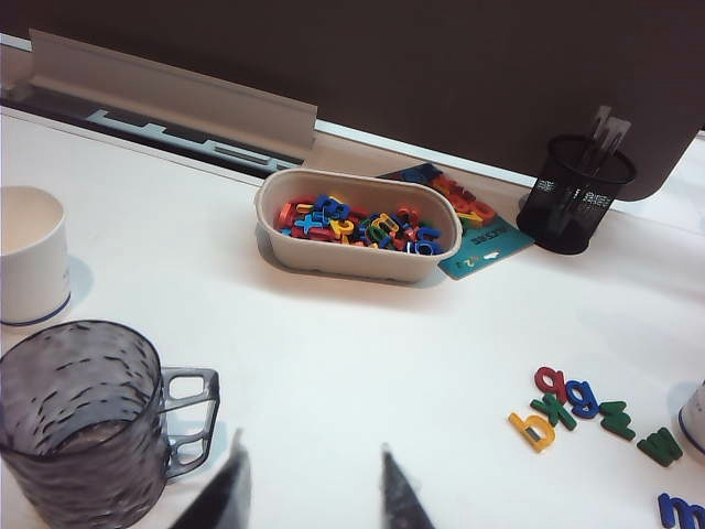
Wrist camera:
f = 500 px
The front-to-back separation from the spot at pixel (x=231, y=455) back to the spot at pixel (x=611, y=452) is 5.2 cm.
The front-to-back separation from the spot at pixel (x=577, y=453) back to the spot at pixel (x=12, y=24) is 28.2 cm.
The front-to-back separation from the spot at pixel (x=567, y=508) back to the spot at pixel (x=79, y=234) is 10.9 cm.
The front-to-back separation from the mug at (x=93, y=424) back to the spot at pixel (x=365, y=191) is 19.3 cm.
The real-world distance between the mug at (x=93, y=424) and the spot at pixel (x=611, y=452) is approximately 35.9 cm.
